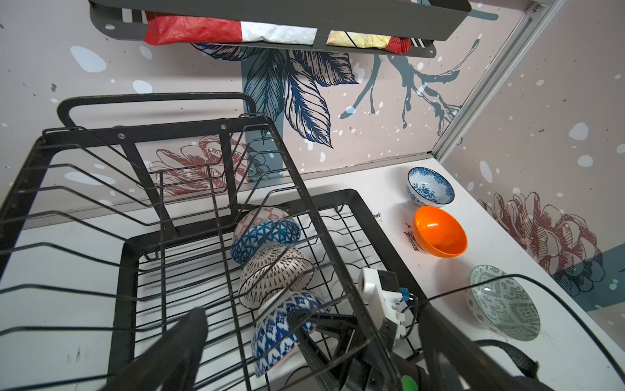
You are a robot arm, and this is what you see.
> In this picture, the dish rack at pixel (353, 198) is left of the gripper or right?
Right
> In this picture, the triangle bowl at pixel (267, 237) is left of the gripper or right?
Left
> In this picture, the lattice bowl at pixel (273, 274) is left of the gripper or right?
Left
> In this picture, the blue-and-orange bowl at pixel (279, 333) is left of the gripper or right?
Left
> Moving forward 300 millimeters along where it's aimed, does the hand stay short of the triangle bowl at pixel (267, 237)? (Y/N)
N
